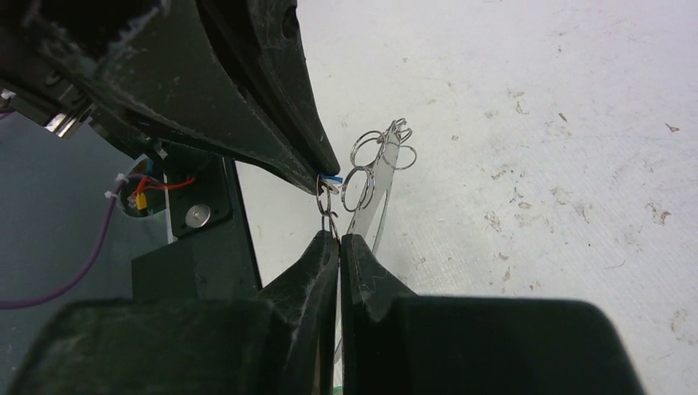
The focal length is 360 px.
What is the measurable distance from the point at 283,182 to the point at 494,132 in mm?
233

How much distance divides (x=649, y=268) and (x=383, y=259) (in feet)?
0.70

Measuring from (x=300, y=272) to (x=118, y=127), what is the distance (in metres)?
0.29

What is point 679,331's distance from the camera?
0.26 metres

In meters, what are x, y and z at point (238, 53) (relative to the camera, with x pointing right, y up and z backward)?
(-0.027, 0.036, -0.090)

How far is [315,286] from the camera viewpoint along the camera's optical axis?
0.09 metres

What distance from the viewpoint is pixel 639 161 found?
32.5cm

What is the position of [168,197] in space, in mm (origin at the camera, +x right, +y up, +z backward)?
(-210, -1, -419)

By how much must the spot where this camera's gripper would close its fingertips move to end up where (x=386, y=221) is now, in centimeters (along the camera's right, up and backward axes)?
(4.2, -0.6, -20.3)

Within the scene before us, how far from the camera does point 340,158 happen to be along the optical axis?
0.40m

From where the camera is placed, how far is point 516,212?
0.33 meters

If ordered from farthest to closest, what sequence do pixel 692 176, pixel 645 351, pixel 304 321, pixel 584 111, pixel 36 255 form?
1. pixel 36 255
2. pixel 584 111
3. pixel 692 176
4. pixel 645 351
5. pixel 304 321

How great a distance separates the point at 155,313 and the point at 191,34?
5.0 centimetres

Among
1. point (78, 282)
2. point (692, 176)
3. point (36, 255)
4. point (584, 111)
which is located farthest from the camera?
point (36, 255)

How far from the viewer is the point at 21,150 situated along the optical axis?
53.3 cm

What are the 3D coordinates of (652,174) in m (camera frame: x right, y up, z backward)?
(0.275, 0.020, -0.317)

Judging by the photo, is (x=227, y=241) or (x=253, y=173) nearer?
(x=227, y=241)

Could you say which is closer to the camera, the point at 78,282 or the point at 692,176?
the point at 692,176

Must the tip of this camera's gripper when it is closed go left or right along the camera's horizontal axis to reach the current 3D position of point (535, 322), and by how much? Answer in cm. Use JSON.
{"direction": "right", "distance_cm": 2.0}

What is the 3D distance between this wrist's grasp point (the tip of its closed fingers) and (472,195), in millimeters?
234

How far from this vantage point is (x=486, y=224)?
0.33m

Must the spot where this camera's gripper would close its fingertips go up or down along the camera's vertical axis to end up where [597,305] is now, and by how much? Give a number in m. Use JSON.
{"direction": "down", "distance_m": 0.068}

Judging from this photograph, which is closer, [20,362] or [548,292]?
[548,292]

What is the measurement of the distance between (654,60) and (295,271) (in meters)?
0.46

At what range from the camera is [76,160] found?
493mm

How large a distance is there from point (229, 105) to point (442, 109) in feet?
1.15

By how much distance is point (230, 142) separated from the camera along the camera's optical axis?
3.80 inches
